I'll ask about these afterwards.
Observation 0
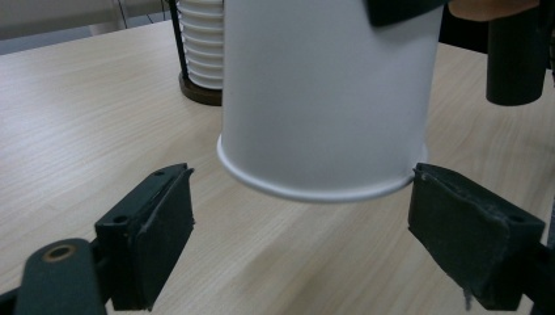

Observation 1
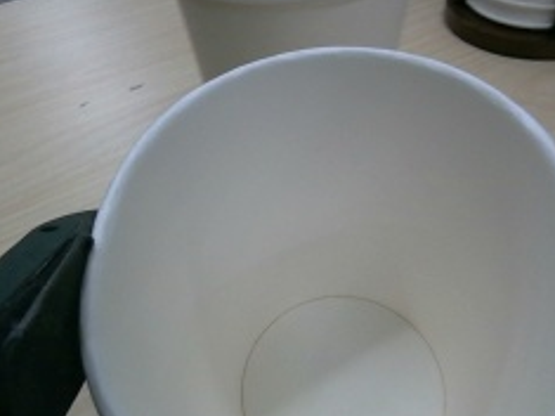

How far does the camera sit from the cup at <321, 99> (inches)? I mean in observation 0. 3.8 inches.
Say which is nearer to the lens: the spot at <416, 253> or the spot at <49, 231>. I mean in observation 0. The spot at <416, 253> is nearer.
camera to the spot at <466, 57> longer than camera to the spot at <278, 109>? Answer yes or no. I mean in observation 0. Yes
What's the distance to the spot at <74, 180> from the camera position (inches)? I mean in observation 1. Depth: 9.7 inches.
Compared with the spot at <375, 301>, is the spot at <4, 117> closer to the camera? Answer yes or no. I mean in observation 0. No
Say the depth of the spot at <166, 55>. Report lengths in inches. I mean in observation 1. Its depth is about 12.8 inches.
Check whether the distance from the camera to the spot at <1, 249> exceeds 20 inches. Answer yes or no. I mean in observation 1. No
